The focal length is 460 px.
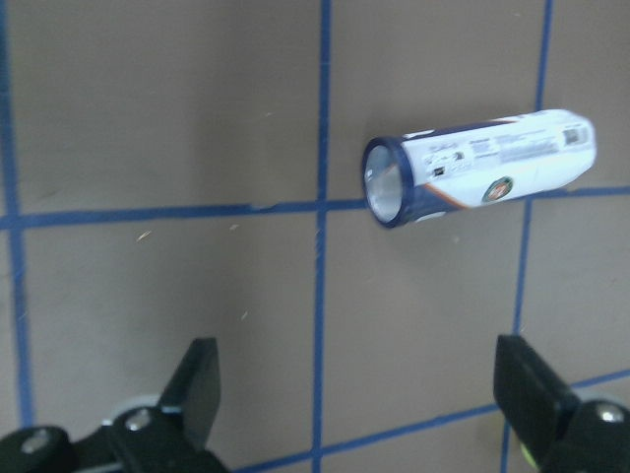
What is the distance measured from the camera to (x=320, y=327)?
0.435 metres

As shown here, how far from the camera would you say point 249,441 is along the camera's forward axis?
428mm

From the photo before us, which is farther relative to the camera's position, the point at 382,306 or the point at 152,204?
the point at 382,306

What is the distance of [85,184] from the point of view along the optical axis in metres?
0.346

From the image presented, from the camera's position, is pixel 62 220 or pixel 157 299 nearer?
pixel 62 220

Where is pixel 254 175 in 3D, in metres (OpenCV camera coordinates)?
(-0.058, -0.050, 0.389)

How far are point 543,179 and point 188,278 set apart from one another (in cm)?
32.3

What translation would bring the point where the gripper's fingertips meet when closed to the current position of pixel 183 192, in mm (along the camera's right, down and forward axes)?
(-124, -73, 212)

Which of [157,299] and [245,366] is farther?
[245,366]

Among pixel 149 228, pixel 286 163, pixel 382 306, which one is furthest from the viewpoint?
pixel 382 306

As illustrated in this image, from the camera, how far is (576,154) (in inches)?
16.37

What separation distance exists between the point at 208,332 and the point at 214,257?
6.6 cm

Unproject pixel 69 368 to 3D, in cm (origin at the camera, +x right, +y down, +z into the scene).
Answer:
(-20.0, 10.5, 36.2)

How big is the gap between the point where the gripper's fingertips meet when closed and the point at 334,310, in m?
0.280

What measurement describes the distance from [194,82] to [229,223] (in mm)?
115

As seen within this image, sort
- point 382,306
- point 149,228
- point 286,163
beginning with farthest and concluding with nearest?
point 382,306 → point 286,163 → point 149,228

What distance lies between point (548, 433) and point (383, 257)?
0.338m

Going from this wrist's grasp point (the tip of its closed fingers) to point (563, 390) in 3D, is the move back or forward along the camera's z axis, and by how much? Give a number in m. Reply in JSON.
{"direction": "back", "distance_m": 0.049}

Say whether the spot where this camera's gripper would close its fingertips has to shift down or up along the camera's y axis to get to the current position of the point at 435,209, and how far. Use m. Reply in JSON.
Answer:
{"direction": "up", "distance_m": 0.060}

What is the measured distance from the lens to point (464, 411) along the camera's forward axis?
51.5 cm

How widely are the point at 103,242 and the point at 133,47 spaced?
0.149m

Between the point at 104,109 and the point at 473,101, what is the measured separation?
33.3 cm

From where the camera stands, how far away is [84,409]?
371 millimetres

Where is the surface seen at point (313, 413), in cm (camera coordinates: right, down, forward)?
(-0.9, 17.3, 44.7)

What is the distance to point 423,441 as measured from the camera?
1.647 ft

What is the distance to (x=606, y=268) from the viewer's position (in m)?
0.559

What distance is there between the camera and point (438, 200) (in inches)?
14.69
